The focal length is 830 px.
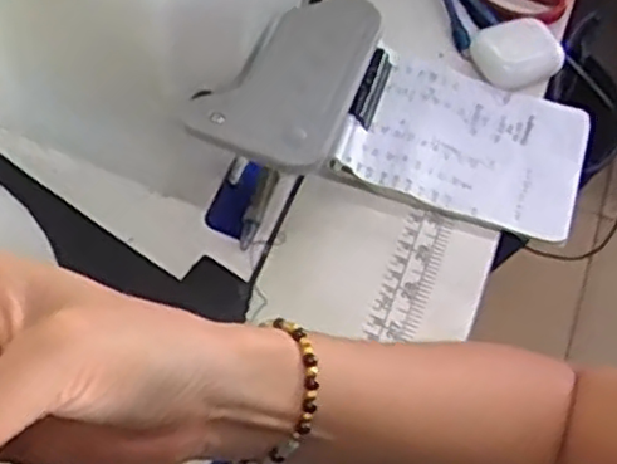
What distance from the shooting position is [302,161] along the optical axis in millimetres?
387

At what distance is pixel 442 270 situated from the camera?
47.0 centimetres

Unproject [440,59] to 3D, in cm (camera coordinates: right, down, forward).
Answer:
(8.8, -11.5, 55.5)

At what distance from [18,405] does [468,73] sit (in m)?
0.407

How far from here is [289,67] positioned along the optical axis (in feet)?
1.323

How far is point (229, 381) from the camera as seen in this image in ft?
0.838

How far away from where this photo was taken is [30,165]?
46.5cm

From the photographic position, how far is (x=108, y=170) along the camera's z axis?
47.0 centimetres

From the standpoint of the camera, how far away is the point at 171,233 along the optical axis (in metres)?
0.465

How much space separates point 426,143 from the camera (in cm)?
50.5

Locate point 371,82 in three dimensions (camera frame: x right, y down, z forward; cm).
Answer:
(3.9, -9.2, 51.2)

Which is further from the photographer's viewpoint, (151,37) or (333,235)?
(333,235)

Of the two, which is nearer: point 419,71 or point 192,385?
point 192,385

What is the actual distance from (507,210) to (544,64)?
12.2 cm

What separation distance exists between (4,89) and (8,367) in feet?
0.902

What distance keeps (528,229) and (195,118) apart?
206 millimetres

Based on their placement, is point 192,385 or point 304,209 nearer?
point 192,385

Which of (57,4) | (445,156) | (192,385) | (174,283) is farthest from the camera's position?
(445,156)

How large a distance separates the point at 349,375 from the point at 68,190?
0.231 m

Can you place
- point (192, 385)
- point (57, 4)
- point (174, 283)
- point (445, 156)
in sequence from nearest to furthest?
point (192, 385) → point (57, 4) → point (174, 283) → point (445, 156)

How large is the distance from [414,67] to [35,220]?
0.255 meters

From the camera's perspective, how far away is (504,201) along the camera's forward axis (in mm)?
486

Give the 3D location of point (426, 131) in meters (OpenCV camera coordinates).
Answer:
(0.072, -0.062, 0.509)
